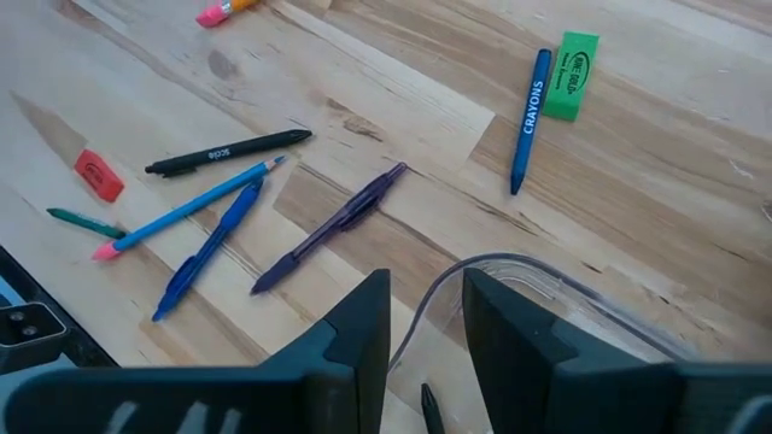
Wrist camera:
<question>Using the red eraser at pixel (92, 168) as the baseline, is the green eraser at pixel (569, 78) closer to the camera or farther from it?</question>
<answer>closer</answer>
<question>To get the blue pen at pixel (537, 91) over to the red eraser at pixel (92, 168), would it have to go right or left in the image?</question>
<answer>left</answer>
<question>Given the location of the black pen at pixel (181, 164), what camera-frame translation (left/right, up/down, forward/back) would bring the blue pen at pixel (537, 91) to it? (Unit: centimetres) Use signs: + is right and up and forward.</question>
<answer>-25.1, -3.4, 7.1</answer>
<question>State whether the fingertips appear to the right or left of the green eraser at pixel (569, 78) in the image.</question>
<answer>left</answer>
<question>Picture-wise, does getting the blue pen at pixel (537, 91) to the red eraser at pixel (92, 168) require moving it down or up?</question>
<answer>down</answer>
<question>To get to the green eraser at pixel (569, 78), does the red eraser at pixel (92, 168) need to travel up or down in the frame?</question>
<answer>up</answer>
